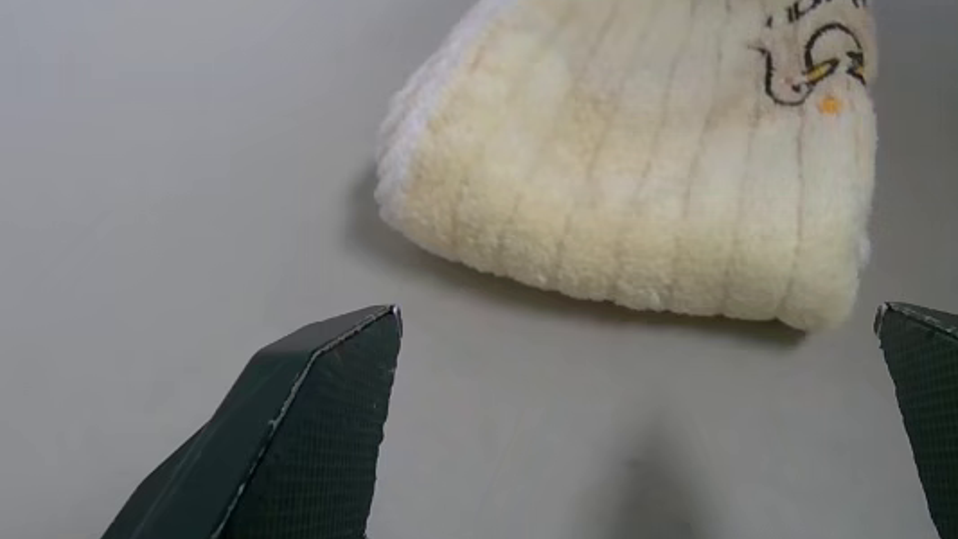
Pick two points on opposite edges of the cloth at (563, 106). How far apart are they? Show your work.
True span ≈ 12.5 cm
Opposite edges: (391, 103), (873, 113)
Span in pixels = sqrt((873 - 391)^2 + (113 - 103)^2) = 482 px
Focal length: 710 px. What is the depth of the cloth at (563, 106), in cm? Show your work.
Distance from the camera = focal length * true span / span in pixels = 710 * 12.5 / 482 = 18.4 cm
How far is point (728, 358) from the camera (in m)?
0.157
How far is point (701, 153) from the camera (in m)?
0.172
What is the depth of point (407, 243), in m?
0.184
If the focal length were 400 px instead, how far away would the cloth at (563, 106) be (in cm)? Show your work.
Distance from the camera = focal length * true span / span in pixels = 400 * 12.5 / 482 = 10.4 cm
